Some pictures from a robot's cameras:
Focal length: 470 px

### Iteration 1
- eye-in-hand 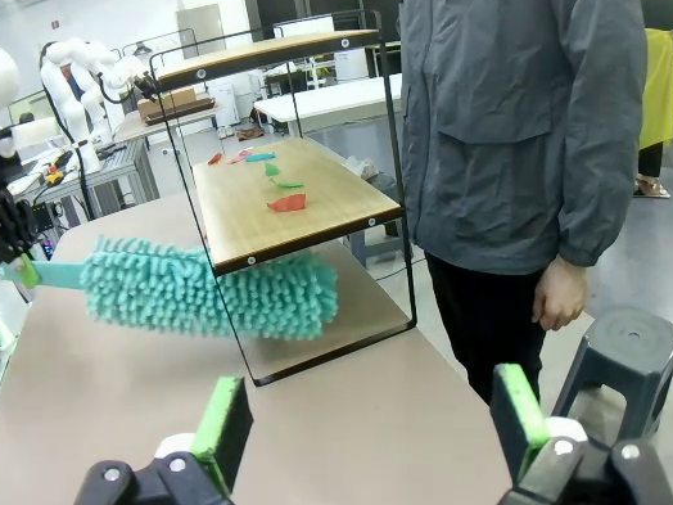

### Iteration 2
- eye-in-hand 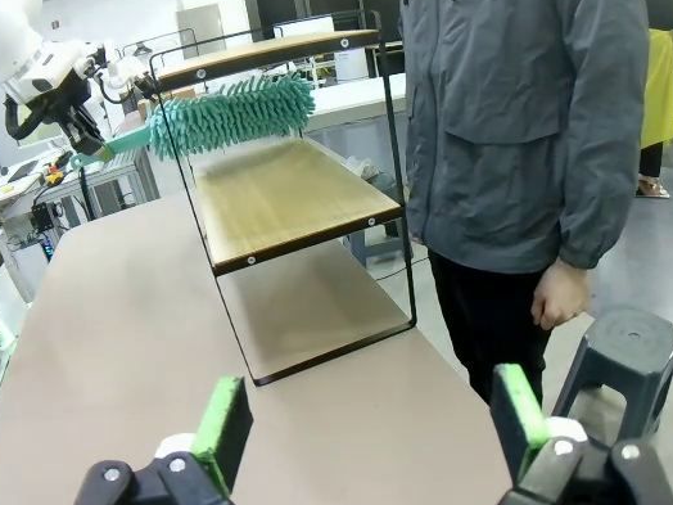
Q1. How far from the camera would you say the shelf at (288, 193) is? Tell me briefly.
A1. The depth is 56.8 centimeters.

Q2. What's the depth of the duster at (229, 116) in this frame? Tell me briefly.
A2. The camera is 73.4 centimeters from the duster at (229, 116).

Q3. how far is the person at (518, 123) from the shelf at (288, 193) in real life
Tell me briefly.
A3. 30.7 centimeters or so.

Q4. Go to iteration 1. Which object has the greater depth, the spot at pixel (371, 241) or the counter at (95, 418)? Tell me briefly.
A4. The spot at pixel (371, 241), I'd say.

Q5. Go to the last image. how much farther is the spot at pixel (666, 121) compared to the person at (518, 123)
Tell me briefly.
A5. It's 148.6 centimeters deeper.

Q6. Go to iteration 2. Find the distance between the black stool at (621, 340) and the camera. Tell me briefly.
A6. Estimated at 97.4 centimeters.

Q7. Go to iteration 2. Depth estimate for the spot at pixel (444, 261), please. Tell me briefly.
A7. I'd say 80.4 centimeters.

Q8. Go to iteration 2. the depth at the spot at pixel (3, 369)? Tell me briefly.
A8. The camera is 82.4 centimeters from the spot at pixel (3, 369).

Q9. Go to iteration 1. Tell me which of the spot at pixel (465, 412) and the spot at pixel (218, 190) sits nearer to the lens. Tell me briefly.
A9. The closer one is the spot at pixel (465, 412).

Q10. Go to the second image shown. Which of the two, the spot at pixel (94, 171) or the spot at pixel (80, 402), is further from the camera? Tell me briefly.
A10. I'd go with the spot at pixel (94, 171).

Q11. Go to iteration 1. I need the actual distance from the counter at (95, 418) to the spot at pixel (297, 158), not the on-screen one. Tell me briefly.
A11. Straight line: 46.6 centimeters.

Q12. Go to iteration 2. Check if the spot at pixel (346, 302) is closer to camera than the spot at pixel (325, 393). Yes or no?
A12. no

